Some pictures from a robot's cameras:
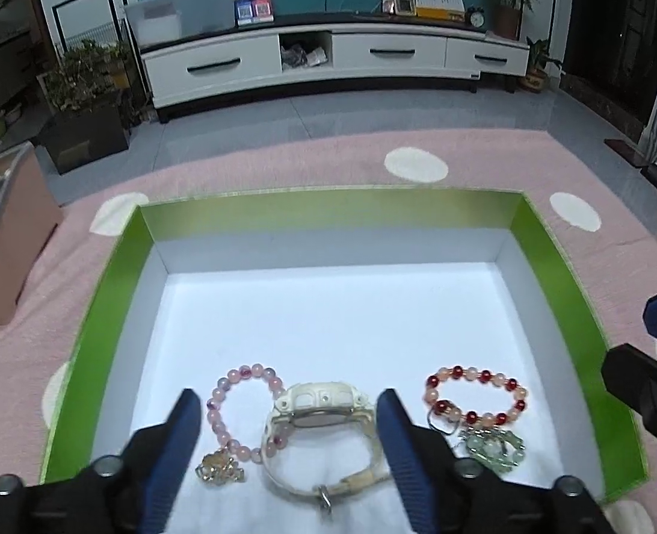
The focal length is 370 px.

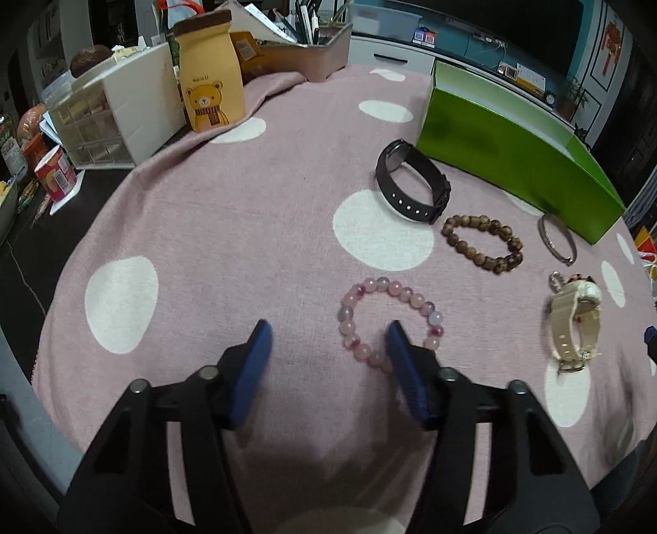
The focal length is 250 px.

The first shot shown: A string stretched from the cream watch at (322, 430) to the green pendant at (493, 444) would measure 101 millimeters.
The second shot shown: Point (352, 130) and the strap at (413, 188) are 100 millimeters apart.
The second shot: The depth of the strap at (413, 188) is 195 millimeters.
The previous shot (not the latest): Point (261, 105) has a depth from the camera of 1613 millimeters.
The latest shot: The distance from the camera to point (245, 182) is 186 millimeters.
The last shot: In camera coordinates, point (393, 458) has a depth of 92 millimeters.
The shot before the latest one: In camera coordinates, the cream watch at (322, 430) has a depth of 196 millimeters.
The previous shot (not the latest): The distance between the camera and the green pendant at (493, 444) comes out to 177 millimeters.
